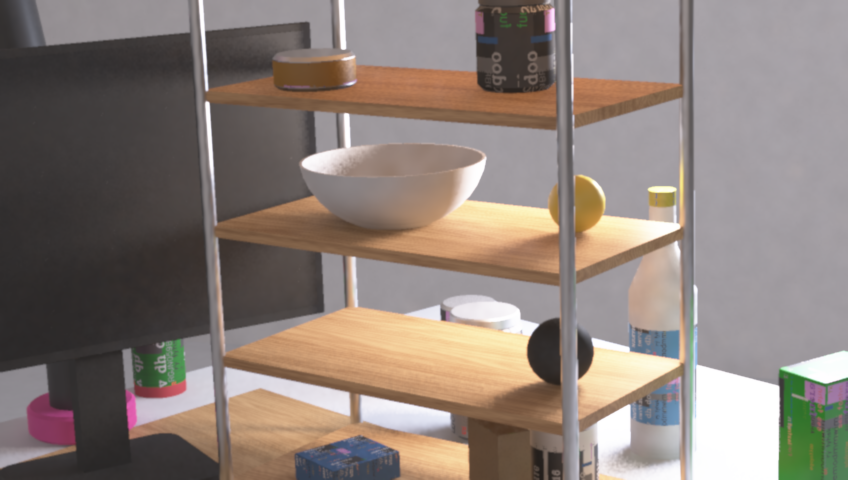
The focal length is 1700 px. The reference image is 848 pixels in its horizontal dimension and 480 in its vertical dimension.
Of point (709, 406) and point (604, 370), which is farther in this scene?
point (709, 406)

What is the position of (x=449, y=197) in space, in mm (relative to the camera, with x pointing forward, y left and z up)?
(1706, -26, 43)

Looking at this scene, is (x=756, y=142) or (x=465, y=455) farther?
(x=756, y=142)

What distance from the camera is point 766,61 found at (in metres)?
4.90

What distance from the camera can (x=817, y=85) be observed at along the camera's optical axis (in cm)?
487.3

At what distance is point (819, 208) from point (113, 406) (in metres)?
3.41

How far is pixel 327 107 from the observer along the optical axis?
65.31 inches

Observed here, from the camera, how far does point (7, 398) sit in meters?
5.19

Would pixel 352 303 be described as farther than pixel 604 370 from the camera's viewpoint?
Yes

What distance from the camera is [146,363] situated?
2176 millimetres

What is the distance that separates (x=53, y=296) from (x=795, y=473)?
2.623 ft

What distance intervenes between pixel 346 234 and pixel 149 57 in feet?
1.03

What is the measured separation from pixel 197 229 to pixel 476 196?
3.41 meters

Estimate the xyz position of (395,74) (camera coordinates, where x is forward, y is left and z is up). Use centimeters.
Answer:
(182.4, 3.1, 17.7)

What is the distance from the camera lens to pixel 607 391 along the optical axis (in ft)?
5.42

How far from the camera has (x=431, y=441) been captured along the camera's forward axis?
6.400 feet

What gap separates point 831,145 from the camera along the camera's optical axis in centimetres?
489.8
